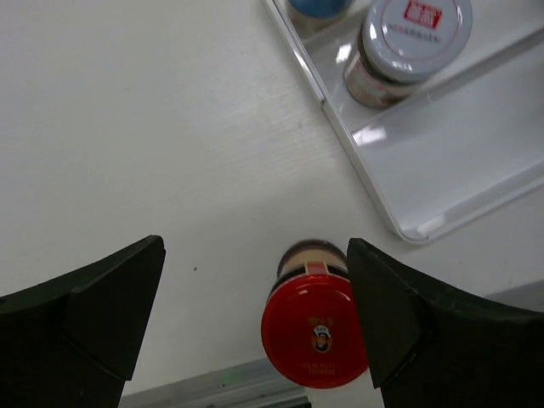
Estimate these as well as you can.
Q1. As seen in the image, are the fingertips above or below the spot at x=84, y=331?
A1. Above.

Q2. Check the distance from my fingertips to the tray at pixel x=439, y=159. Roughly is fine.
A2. Approximately 22 cm.

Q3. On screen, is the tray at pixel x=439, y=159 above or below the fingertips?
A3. Above.

